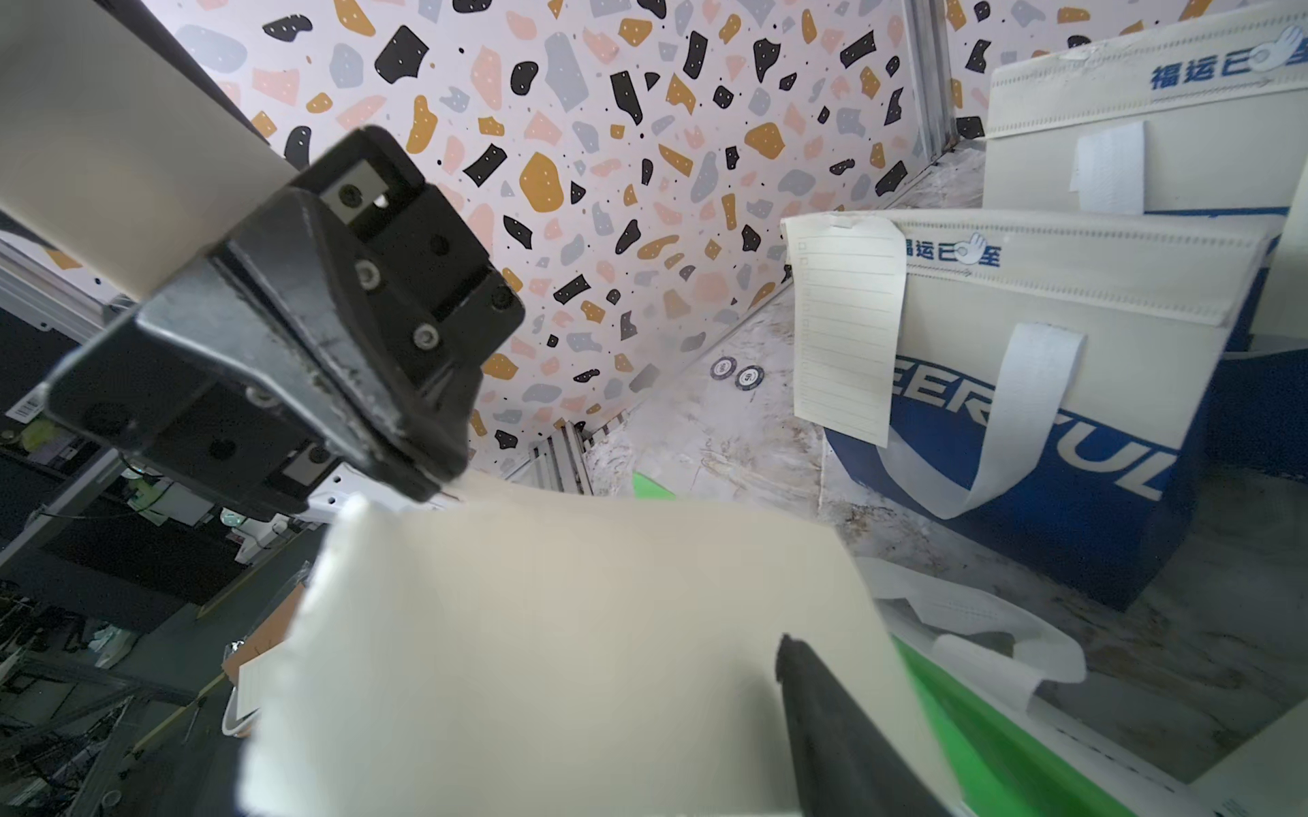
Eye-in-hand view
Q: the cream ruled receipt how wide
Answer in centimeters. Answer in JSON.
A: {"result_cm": 6.6}
